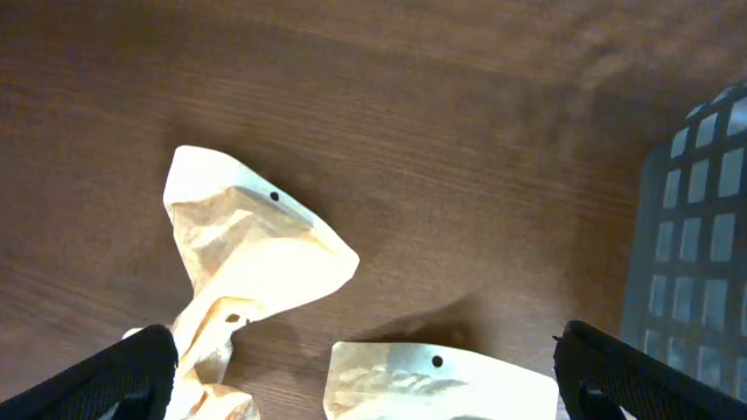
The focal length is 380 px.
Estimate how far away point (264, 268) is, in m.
0.248
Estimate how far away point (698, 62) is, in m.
0.315
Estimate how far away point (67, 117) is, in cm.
31.1
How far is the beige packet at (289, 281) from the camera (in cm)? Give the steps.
Actual size ≈ 10.2 cm
Endpoints: (191, 282), (346, 281)
Size in the image = √((346 − 191)² + (282 − 281)²) = 155 px
Depth = focal length × actual size / size in the image = 380 × 10.2 / 155 = 25.0 cm
